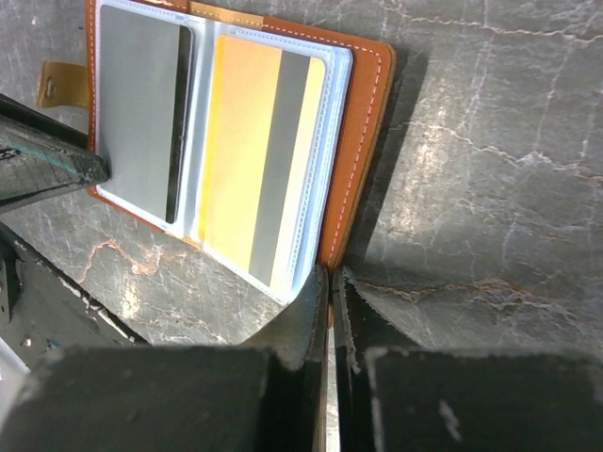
the tan card seen at <240, 150> depth (from camera) - 15.7 cm
farther one between the surface at <103, 50> and the surface at <516, 284> - The surface at <103, 50>
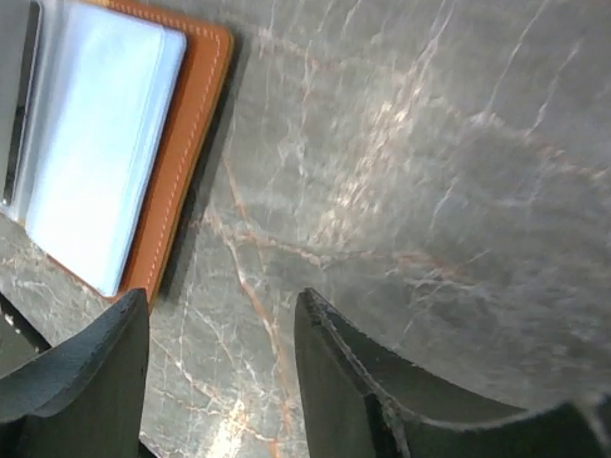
the surface at <371, 284> depth (from camera) - 15.8 cm
farther one between the surface at <580, 266> and the open card holder seen at <193, 111> - The open card holder seen at <193, 111>
